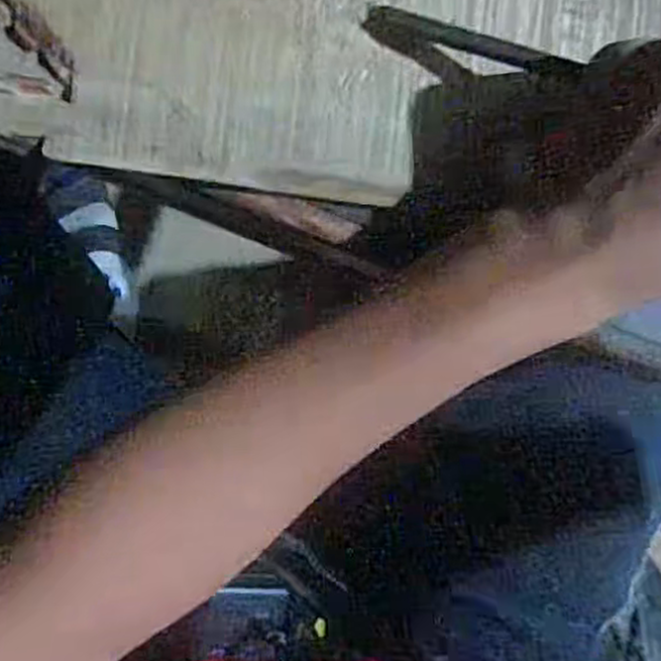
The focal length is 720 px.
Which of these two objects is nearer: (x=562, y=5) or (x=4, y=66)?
(x=4, y=66)

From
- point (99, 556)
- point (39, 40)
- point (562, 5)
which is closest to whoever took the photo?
point (39, 40)

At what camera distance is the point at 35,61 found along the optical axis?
277mm

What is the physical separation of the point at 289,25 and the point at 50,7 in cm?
9.6

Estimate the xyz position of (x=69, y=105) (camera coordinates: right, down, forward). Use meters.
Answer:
(-0.104, -0.090, 0.276)

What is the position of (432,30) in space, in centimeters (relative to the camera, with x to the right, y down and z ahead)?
(4.2, -12.3, 29.0)

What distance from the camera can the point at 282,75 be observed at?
28.8cm

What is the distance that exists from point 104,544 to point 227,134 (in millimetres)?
194

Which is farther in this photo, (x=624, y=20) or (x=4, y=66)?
(x=624, y=20)

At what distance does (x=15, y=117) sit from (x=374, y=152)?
14.6 cm

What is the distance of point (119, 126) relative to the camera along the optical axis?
280 millimetres

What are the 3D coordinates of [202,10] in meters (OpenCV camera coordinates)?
(-0.052, -0.130, 0.280)

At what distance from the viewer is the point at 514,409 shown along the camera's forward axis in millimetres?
344

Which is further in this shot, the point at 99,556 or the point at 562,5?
the point at 99,556

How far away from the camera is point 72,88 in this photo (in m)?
0.276

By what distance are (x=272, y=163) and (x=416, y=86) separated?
6.8 cm

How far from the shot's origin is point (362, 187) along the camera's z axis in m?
0.299

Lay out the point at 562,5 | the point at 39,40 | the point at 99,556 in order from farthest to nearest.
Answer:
the point at 99,556
the point at 562,5
the point at 39,40

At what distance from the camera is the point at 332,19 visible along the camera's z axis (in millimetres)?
290

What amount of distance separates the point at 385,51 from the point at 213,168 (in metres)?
0.087

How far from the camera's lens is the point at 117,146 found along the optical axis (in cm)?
28.0

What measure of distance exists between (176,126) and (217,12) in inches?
1.94

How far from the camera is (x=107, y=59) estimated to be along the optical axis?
0.277m
